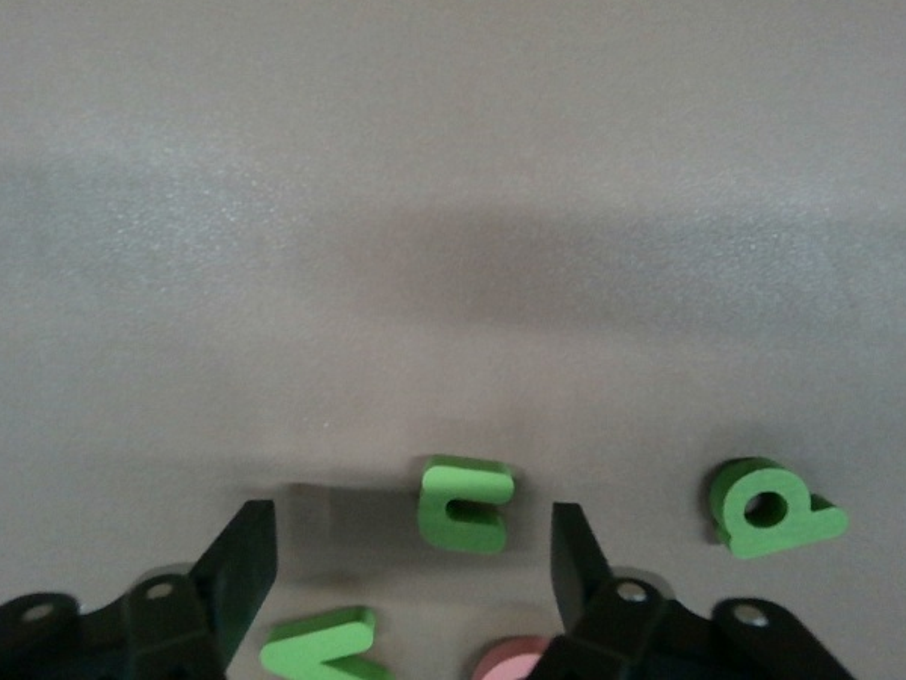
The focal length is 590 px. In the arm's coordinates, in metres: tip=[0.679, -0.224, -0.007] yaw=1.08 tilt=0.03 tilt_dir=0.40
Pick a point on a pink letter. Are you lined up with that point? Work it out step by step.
Pink letter: pixel (508, 659)
Where the gripper would land: (412, 545)
Offset right in the picture ≈ 0.025 m
Offset up in the picture ≈ -0.031 m
Picture right, in the arm's axes = (cos(yaw), sin(yaw)) = (cos(1.08), sin(1.08)) = (0.471, 0.882)
Picture up, in the arm's axes = (-sin(yaw), cos(yaw)) = (-0.882, 0.471)
Move = offset right × picture right + offset up × picture up = 0.025 × (0.471, 0.882) + (-0.031) × (-0.882, 0.471) = (0.039, 0.007) m
Goal = tip + move = (0.679, -0.224) + (0.039, 0.007) = (0.718, -0.217) m
Distance to move = √(0.039² + 0.007²) = 0.040 m
Lined up (within 0.02 m)? 0.040 ≥ 0.02, so no
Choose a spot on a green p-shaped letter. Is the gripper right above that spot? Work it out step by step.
Green p-shaped letter: pixel (770, 511)
Where the gripper would land: (412, 545)
Offset right in the picture ≈ 0.100 m
Offset up in the picture ≈ 0.009 m
Picture right, in the arm's axes = (cos(yaw), sin(yaw)) = (cos(1.08), sin(1.08)) = (0.471, 0.882)
Picture up, in the arm's axes = (-sin(yaw), cos(yaw)) = (-0.882, 0.471)
Move = offset right × picture right + offset up × picture up = 0.100 × (0.471, 0.882) + 0.009 × (-0.882, 0.471) = (0.039, 0.092) m
Goal = tip + move = (0.679, -0.224) + (0.039, 0.092) = (0.718, -0.132) m
Distance to move = √(0.039² + 0.092²) = 0.100 m
Lined up (within 0.02 m)? 0.100 ≥ 0.02, so no
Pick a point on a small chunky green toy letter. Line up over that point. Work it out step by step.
Small chunky green toy letter: pixel (467, 505)
Where the gripper would land: (412, 545)
Offset right in the picture ≈ 0.015 m
Offset up in the picture ≈ 0.012 m
Picture right, in the arm's axes = (cos(yaw), sin(yaw)) = (cos(1.08), sin(1.08)) = (0.471, 0.882)
Picture up, in the arm's axes = (-sin(yaw), cos(yaw)) = (-0.882, 0.471)
Move = offset right × picture right + offset up × picture up = 0.015 × (0.471, 0.882) + 0.012 × (-0.882, 0.471) = (-0.004, 0.019) m
Goal = tip + move = (0.679, -0.224) + (-0.004, 0.019) = (0.675, -0.205) m
Distance to move = √((-0.004)² + 0.019²) = 0.019 m
Lined up to begin with (within 0.02 m)? 0.019 < 0.02, so yes
